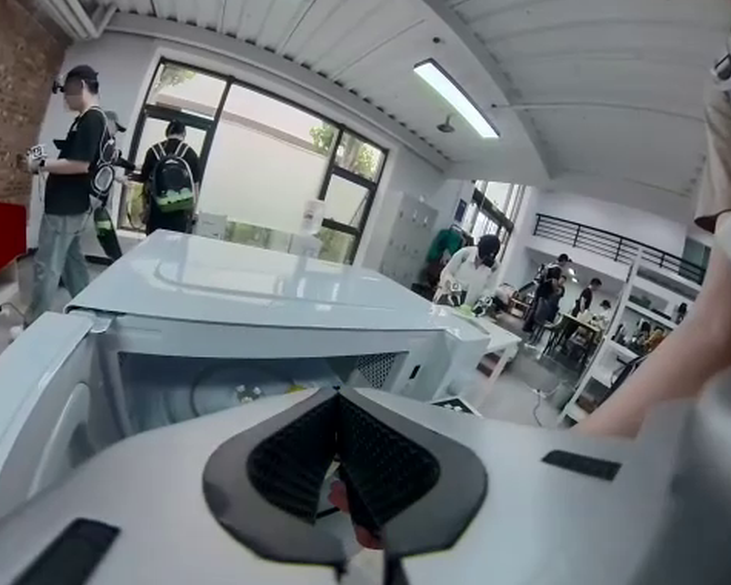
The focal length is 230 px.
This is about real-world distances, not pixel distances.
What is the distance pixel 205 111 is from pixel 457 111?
314.3 cm

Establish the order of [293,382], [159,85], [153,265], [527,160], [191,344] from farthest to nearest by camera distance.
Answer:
[527,160]
[159,85]
[293,382]
[153,265]
[191,344]

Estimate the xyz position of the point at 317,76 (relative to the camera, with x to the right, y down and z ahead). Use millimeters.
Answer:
(-516, -2699, 2173)

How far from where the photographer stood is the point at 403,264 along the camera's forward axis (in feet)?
12.588

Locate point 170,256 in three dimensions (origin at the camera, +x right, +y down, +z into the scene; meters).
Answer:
(-0.217, -0.038, 0.205)

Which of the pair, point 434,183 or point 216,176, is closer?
point 216,176

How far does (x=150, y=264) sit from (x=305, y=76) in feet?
10.799

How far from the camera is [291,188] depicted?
3.025 meters

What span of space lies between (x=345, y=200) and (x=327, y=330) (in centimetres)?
373.8

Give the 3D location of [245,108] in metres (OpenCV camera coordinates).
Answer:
(-1.488, -2.372, 2.217)

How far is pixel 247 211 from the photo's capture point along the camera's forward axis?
2.822 meters

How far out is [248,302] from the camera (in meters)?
0.181

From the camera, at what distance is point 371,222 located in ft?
12.447

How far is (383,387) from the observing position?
310mm

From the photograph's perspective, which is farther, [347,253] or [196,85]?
[347,253]

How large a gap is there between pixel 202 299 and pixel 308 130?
139.97 inches

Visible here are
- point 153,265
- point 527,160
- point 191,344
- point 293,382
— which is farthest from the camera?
point 527,160

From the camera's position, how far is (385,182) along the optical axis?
3.587 m

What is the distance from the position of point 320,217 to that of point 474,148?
104.39 inches

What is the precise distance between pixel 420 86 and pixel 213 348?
3116 millimetres

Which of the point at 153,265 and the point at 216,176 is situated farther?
the point at 216,176

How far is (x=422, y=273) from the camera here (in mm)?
4488

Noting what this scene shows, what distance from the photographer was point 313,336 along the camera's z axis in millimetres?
186
